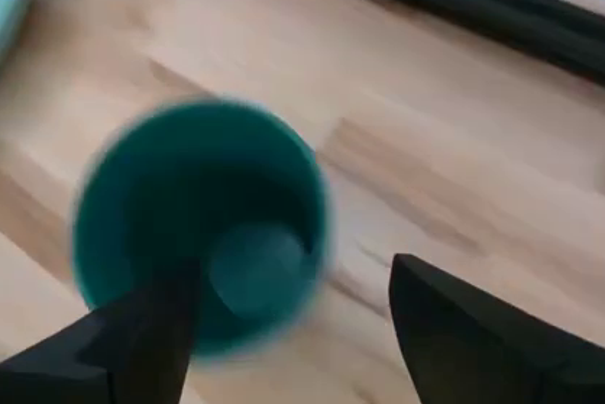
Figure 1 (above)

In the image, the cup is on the left.
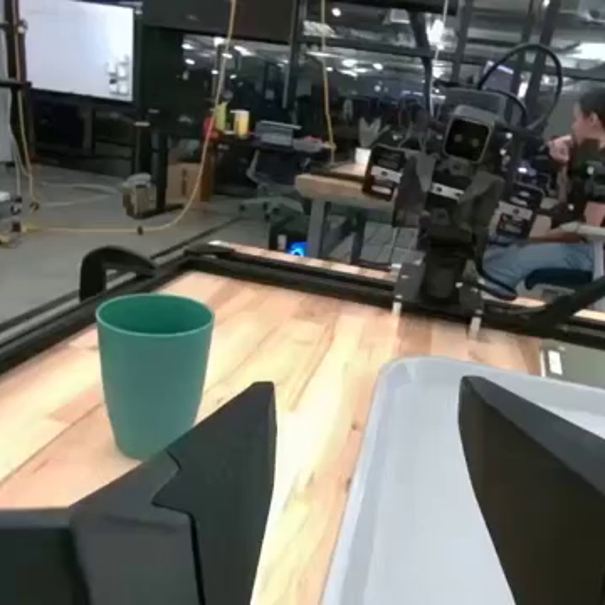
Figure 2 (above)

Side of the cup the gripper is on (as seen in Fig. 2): right
